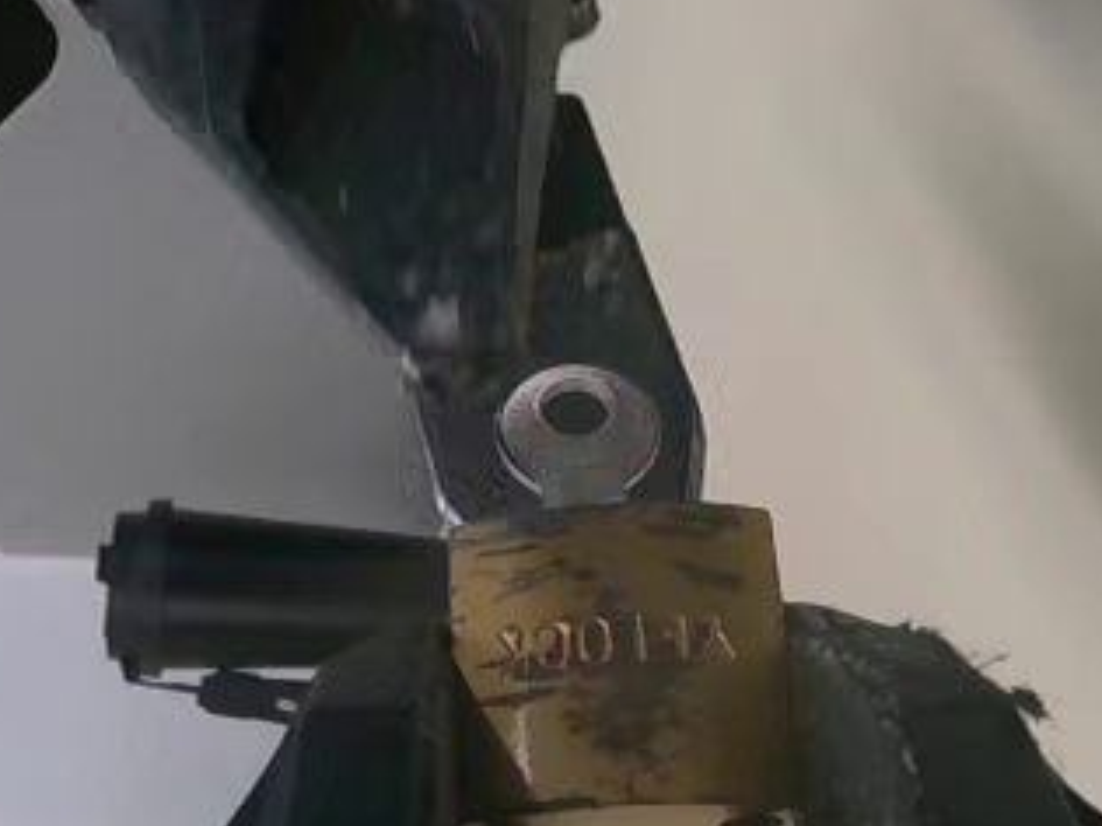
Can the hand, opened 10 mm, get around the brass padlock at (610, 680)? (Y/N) N
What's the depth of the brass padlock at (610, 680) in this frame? 92 mm
